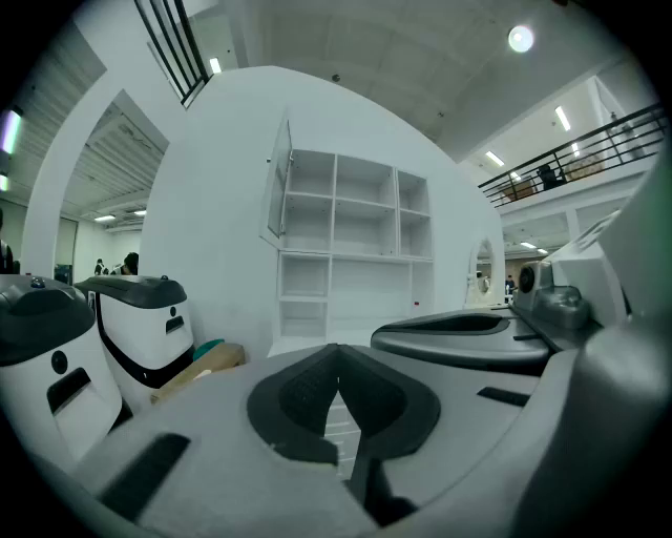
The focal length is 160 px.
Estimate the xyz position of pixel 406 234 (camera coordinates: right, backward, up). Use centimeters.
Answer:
(55.7, -118.1, 25.9)

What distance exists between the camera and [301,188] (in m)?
1.046

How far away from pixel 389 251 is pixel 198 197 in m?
1.442

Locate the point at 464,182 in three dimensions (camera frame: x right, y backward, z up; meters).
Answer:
(1.483, -1.410, 0.988)

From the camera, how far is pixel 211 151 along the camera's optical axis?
934mm

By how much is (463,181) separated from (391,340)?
2.212 metres

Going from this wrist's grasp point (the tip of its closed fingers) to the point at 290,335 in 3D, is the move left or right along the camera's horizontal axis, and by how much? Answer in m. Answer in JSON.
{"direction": "left", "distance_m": 0.289}

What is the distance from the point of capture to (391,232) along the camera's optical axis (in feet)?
3.195

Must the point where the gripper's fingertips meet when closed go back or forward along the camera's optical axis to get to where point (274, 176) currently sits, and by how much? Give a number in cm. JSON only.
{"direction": "forward", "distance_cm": 44.4}

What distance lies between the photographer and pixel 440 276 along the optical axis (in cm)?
127.5

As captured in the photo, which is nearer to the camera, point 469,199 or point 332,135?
point 332,135

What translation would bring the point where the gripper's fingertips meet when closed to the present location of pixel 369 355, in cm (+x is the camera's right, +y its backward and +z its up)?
(1.2, 2.2, 0.0)

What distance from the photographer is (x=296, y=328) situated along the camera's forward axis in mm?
974

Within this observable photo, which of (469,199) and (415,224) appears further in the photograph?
(469,199)

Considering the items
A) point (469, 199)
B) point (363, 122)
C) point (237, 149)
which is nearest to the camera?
point (237, 149)

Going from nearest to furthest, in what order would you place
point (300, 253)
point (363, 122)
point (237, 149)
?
point (300, 253), point (237, 149), point (363, 122)

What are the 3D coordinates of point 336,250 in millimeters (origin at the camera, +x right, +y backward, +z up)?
(1, -1086, 117)

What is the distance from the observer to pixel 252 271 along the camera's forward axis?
3.204 ft

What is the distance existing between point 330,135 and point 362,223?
0.842m

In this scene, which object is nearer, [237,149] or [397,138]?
[237,149]

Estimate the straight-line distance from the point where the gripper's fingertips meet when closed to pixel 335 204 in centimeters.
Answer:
92.0

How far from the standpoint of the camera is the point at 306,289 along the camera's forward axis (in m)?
1.025

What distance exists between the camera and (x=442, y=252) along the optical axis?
1.285 meters

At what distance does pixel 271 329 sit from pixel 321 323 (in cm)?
34.4

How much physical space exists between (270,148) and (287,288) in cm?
108.8

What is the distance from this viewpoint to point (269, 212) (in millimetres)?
546

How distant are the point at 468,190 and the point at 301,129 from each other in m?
1.873
